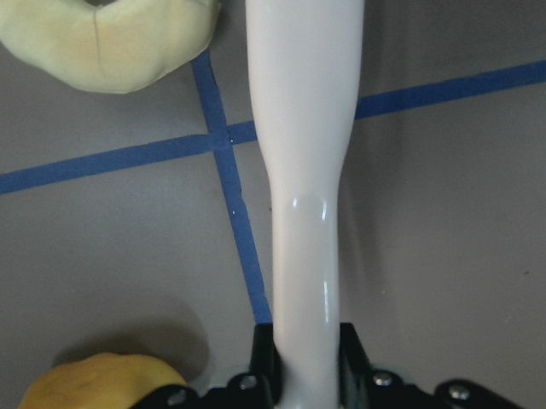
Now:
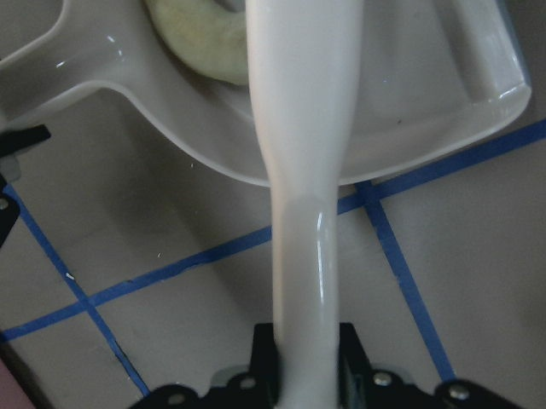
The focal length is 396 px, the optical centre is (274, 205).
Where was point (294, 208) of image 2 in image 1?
moved
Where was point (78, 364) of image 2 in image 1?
out of view
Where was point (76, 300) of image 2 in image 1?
out of view
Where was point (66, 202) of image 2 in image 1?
out of view
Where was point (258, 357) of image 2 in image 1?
on the gripper
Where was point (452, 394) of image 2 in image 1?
on the gripper
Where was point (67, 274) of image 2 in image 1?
out of view
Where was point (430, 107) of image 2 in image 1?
out of view
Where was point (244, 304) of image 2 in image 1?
out of view
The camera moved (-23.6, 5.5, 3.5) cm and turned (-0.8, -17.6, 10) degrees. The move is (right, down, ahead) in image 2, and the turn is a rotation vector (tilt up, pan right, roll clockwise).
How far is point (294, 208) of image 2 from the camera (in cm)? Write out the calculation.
In image 1: it moved, so can't triangulate
Estimated depth ≈ 13.0 cm
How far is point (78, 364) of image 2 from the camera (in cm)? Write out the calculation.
In image 1: out of view, so can't triangulate
Estimated depth ≈ 34.4 cm
